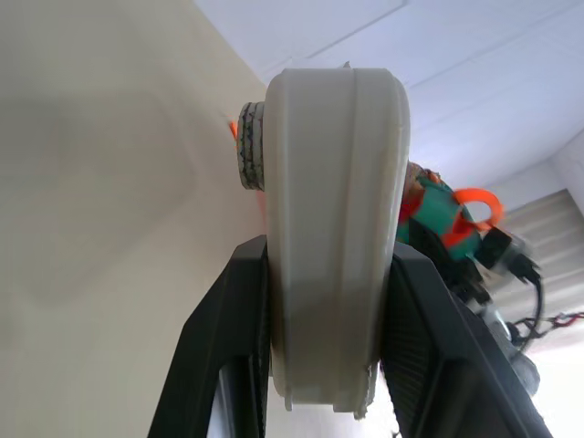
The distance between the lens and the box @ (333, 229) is 68 mm.
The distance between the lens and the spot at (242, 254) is 77 mm.
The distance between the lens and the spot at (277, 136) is 68 mm.
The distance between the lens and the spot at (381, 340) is 78 mm.
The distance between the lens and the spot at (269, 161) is 69 mm.
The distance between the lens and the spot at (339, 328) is 75 mm.
